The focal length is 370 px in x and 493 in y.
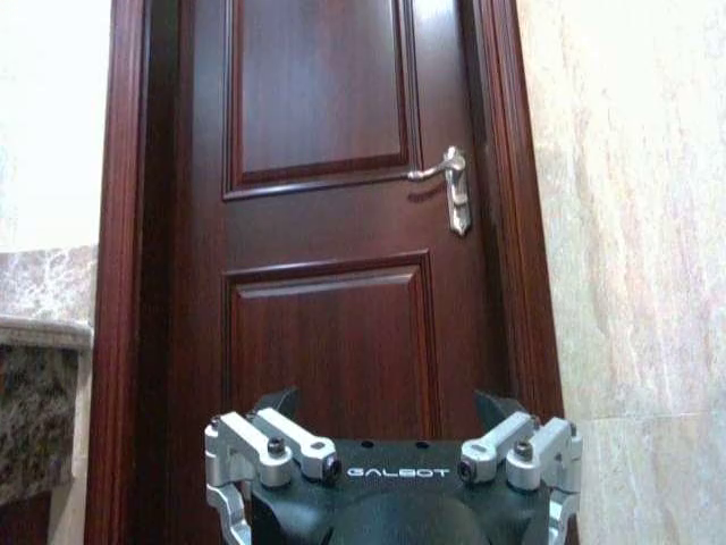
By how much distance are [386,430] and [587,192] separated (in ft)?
1.668

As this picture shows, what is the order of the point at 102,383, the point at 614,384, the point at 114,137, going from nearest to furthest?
the point at 614,384 → the point at 102,383 → the point at 114,137

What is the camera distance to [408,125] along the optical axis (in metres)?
0.827

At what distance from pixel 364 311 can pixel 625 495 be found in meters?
0.510

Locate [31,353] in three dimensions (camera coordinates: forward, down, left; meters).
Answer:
(0.602, 0.093, 0.551)

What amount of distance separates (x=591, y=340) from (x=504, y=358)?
0.147 metres

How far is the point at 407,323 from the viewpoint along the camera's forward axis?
2.524 ft

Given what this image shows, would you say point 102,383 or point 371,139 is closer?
point 102,383

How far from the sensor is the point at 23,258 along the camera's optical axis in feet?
2.428

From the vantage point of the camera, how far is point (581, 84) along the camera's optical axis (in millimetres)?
704

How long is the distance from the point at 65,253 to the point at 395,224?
26.25 inches

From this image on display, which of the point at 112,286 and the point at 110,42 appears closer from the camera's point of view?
the point at 112,286

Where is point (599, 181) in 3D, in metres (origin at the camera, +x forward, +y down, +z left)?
(0.676, -0.133, -0.423)

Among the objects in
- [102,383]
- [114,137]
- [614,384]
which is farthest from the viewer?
[114,137]

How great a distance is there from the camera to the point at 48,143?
0.788 meters

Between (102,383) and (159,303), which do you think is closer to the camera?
(102,383)

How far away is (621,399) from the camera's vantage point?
0.623m

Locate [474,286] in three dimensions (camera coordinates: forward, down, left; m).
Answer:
(0.764, 0.014, -0.219)

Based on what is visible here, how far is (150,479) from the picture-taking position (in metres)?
0.723

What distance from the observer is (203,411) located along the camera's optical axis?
78.1 cm

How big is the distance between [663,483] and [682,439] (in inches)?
2.47

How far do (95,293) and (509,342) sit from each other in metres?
0.785

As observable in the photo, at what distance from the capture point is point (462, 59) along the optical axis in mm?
834
